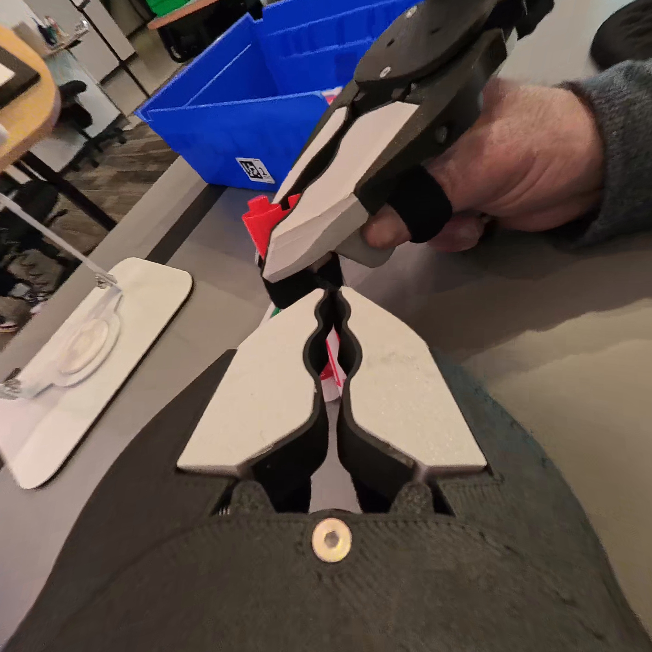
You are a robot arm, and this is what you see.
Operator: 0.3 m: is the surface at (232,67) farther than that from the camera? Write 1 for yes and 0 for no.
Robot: 1
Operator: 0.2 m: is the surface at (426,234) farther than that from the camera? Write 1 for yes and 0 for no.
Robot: 0
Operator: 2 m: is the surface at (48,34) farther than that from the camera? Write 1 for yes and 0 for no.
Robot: 1
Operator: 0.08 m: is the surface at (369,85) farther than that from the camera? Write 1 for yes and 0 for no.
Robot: 1
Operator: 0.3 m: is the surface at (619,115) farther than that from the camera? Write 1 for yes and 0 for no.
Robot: 0
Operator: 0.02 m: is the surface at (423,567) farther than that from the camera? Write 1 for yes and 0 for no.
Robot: 1
